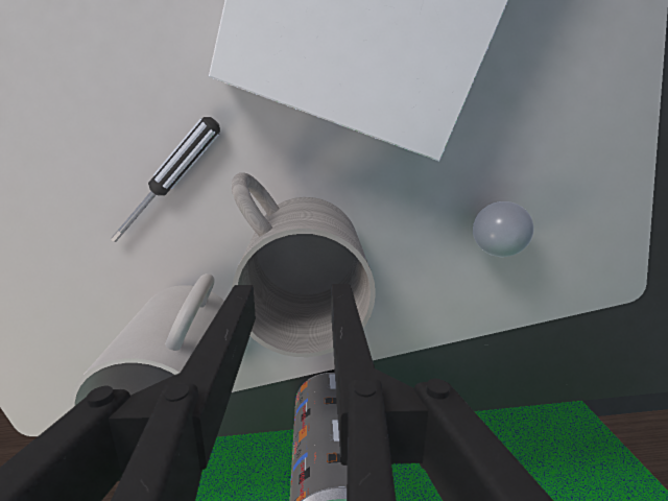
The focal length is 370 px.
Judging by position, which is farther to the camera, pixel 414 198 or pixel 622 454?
pixel 622 454

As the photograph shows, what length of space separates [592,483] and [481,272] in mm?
546

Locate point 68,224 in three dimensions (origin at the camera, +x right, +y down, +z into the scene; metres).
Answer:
(-0.206, -0.020, 0.288)

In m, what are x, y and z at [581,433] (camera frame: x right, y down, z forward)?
(0.467, 0.345, 0.697)

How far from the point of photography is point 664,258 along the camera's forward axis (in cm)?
32.9

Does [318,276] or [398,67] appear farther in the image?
[318,276]

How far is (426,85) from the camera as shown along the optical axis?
225 mm

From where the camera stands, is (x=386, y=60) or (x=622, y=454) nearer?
(x=386, y=60)

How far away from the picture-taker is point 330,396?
0.314 m

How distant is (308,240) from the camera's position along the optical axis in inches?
11.75

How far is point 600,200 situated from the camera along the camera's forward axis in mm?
305

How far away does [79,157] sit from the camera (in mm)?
271

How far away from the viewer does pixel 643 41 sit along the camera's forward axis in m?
0.266

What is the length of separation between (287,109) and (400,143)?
0.089 meters

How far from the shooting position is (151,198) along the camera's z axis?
0.903 feet

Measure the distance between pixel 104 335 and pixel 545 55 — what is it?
41.4 cm

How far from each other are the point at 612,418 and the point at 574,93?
5.761 ft
